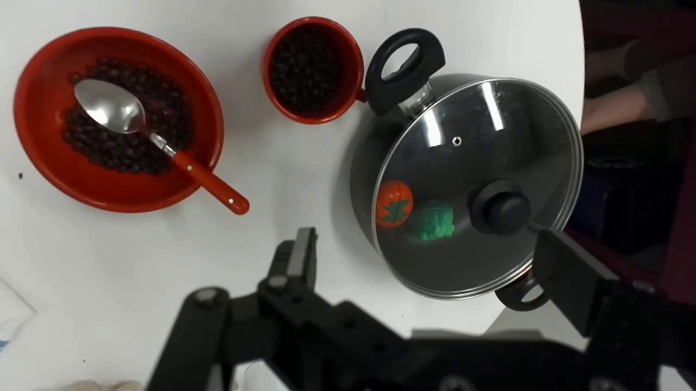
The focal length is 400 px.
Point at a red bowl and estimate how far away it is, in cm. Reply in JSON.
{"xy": [131, 193], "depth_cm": 37.7}
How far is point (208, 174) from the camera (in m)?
0.371
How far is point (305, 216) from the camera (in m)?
0.485
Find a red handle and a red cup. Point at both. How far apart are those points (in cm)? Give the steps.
Red handle: pixel (232, 200), depth ≈ 37.1 cm
Red cup: pixel (351, 93), depth ≈ 36.9 cm
Offset in the image plane ≈ 14.8 cm
Depth offset = 37.1 - 36.9 = 0.2 cm
Total distance = √(offset in the image plane² + depth offset²) = √(14.8² + 0.2²) = 14.8 cm
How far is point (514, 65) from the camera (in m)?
0.494
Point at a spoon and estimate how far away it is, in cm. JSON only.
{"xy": [112, 105], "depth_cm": 35.9}
